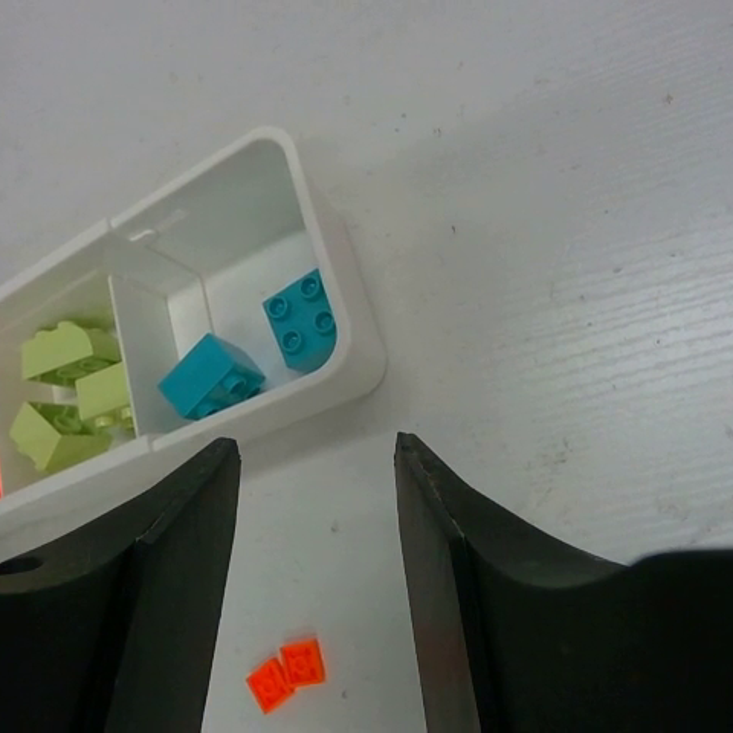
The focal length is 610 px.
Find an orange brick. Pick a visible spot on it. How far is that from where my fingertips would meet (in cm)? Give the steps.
Where the fingertips would meet: pixel (316, 449), depth ≈ 14.9 cm
Orange brick: pixel (268, 683), depth ≈ 24.6 cm
Forward = object depth − fingertip depth = 24.6 − 14.9 = 9.7 cm
Right of the fingertips ≈ -2.3 cm
Down from the fingertips ≈ 10.9 cm
Total distance = √(forward² + right² + down²) = √(9.7² + (-2.3)² + 10.9²) = 14.8 cm
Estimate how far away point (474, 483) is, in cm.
22.5
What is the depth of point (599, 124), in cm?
22.4
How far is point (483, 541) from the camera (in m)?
0.08
